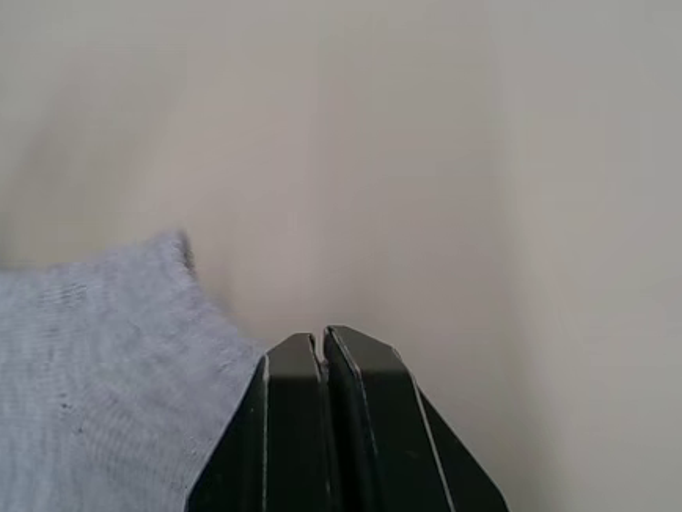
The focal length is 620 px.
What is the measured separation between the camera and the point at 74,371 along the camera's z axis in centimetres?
12.5

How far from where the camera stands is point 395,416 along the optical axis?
6.9cm

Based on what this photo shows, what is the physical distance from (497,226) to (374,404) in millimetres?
96

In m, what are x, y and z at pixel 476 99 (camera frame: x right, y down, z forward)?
(0.038, -0.044, 0.179)

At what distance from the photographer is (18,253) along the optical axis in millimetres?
208

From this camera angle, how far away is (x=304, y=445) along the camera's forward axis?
65mm

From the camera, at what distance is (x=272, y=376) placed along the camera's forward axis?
7.4cm

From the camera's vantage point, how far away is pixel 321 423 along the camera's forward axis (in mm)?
68

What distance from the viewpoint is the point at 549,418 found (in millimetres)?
130

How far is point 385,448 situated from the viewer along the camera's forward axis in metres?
0.065

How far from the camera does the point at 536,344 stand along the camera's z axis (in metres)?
0.139

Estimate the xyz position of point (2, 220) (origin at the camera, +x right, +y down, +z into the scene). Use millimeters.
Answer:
(-131, -14, 227)

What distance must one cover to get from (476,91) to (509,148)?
0.023 meters

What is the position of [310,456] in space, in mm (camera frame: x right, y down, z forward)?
(-3, 21, 64)

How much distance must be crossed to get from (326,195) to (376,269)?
1.20 inches
